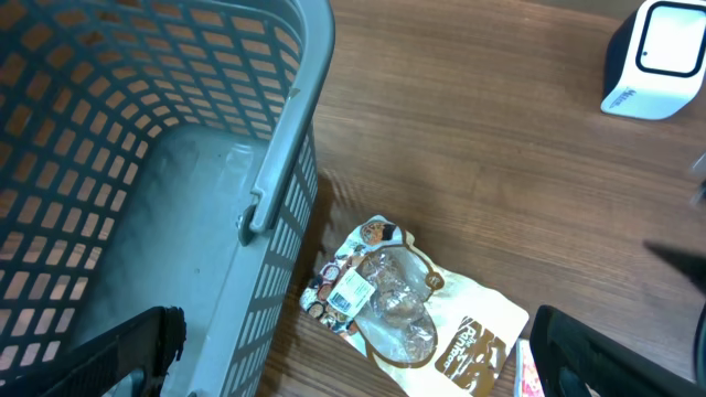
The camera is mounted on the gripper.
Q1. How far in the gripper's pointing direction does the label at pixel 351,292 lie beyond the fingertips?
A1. 25.7 cm

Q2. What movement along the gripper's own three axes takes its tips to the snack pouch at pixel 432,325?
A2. Right by 8.9 cm, down by 23.2 cm, forward by 22.7 cm

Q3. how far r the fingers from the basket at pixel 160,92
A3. 42.1 cm

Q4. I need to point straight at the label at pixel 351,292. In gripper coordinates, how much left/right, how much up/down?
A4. Left by 0.3 cm, down by 21.0 cm

